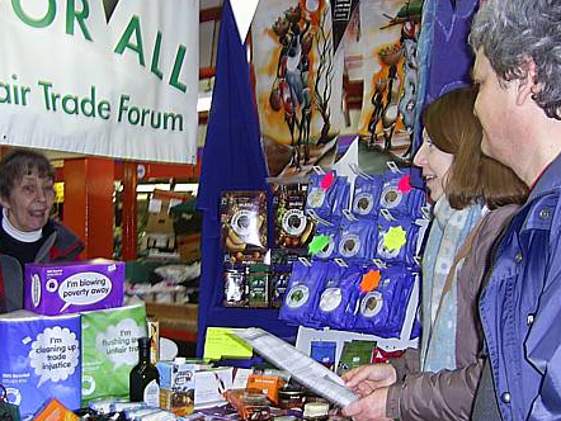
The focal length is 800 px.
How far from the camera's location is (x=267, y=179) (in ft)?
14.0

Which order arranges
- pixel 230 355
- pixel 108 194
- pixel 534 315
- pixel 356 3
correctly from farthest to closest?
pixel 108 194
pixel 356 3
pixel 230 355
pixel 534 315

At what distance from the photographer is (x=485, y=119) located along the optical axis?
162cm

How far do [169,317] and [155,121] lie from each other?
12.2 feet

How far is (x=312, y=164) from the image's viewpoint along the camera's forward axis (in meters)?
4.42

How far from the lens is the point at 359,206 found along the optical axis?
12.4 ft

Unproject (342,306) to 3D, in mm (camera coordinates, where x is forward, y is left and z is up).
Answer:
(3666, -281, -437)

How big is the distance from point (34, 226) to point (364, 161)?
71.5 inches

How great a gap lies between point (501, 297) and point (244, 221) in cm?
277

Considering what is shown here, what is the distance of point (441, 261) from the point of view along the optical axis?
2.82 m

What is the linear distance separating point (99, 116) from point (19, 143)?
46 cm

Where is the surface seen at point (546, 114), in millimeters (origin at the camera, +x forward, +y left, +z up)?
(1538, -508, 183)

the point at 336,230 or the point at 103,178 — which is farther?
the point at 103,178

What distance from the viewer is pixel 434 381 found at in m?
2.22

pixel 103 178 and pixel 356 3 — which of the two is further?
pixel 103 178

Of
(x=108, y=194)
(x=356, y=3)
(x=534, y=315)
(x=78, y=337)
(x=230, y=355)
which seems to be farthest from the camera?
(x=108, y=194)

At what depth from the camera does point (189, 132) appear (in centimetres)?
426

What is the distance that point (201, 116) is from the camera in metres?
9.79

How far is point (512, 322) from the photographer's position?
1.45 metres

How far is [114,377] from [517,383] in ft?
6.15

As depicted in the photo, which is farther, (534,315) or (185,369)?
(185,369)

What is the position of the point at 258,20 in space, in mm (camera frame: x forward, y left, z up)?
(4714, 131, 1118)

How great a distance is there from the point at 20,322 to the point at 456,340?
1.40 metres
